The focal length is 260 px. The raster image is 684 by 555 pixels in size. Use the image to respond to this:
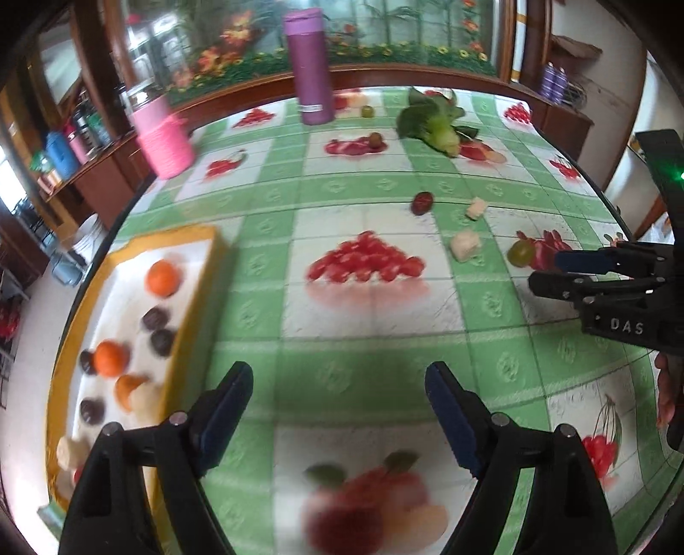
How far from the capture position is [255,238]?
237mm

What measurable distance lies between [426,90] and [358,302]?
47.9cm

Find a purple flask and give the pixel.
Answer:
(314,64)

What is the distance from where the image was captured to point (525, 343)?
6.32 inches

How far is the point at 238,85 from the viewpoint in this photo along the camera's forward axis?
0.81m

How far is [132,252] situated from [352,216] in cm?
23.7

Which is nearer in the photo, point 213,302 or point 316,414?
point 316,414

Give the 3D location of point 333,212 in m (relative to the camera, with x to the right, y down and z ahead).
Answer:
(-0.005, -0.079, 0.246)

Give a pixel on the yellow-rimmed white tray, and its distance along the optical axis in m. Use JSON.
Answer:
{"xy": [195, 316], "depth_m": 0.155}

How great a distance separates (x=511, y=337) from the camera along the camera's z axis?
16.5 cm

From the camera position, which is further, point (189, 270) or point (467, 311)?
point (189, 270)

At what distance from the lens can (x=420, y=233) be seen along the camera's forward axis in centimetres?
22.3

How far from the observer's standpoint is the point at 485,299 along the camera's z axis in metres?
0.18

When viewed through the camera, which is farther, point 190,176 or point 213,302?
point 190,176

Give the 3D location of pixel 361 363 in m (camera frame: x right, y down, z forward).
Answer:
(0.015, 0.046, 0.169)

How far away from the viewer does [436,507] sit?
0.11 metres

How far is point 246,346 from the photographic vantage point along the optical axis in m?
0.18

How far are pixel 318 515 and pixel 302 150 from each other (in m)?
0.40

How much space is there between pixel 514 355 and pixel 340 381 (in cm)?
12.8

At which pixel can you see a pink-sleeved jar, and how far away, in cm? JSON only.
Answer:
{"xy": [165, 141], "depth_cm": 29.1}
